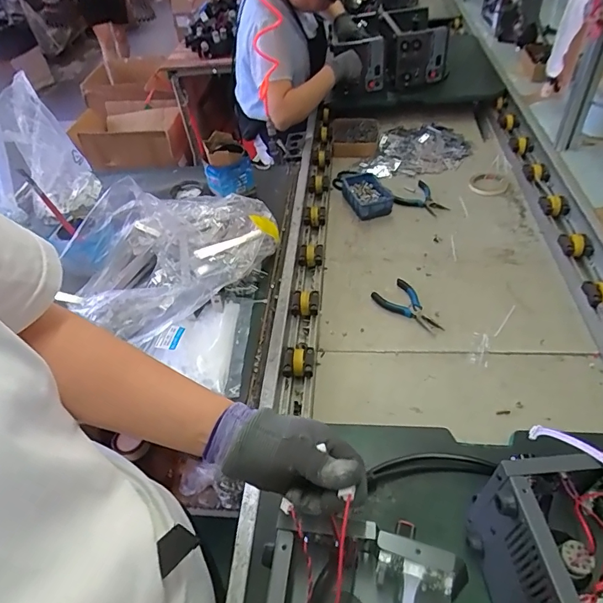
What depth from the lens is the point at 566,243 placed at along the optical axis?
923 millimetres

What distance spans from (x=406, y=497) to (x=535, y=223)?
0.784m

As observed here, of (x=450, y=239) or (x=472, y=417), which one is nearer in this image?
(x=472, y=417)

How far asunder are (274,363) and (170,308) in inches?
7.70

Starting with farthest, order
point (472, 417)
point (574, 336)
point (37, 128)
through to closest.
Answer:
point (37, 128), point (574, 336), point (472, 417)

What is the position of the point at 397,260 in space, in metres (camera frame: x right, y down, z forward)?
(0.220, -0.094, 1.005)

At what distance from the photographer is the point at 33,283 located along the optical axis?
1.087 feet

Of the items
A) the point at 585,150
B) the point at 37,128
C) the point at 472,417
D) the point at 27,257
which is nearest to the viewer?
the point at 27,257

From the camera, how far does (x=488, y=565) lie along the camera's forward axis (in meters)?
0.479

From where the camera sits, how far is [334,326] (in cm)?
87.6

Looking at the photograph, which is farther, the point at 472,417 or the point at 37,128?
the point at 37,128

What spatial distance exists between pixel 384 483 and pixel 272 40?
1222 mm

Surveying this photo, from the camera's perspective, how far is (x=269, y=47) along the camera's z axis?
4.222ft

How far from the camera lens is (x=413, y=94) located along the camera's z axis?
1414 mm

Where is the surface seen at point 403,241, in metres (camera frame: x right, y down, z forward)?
(0.242, -0.143, 1.040)

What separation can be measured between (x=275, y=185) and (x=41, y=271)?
2.693 ft

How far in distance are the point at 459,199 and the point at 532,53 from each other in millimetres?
806

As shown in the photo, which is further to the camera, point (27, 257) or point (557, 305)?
point (557, 305)

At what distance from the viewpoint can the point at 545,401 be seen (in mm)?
724

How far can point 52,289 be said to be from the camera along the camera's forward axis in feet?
1.131

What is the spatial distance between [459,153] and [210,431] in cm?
119.4

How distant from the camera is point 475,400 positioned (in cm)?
74.0

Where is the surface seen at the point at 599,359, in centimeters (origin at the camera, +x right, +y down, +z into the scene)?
(52.6, 10.3, 77.6)
